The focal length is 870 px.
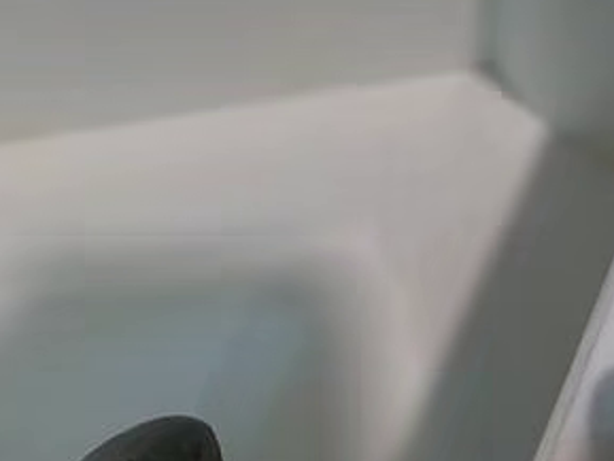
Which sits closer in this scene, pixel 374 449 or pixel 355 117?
pixel 374 449

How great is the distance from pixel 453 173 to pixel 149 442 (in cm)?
7.0

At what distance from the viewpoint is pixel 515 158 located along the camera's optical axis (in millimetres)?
138

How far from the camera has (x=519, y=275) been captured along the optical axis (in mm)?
124

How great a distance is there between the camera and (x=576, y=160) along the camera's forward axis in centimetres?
13.6

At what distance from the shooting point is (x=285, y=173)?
0.14m

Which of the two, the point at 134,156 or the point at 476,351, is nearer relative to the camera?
the point at 476,351

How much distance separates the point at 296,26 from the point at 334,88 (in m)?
0.01

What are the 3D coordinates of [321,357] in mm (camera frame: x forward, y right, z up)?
(121, 2, -18)

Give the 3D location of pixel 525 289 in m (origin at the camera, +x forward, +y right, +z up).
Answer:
(0.122, 0.031, -0.008)

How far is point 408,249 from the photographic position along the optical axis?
0.13m

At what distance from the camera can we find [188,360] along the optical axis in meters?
0.12

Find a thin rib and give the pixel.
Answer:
[578,368]

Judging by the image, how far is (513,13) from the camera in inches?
5.16

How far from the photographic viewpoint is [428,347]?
11.9 cm

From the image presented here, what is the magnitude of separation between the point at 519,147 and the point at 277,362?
2.05 inches

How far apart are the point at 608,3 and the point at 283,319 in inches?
2.41
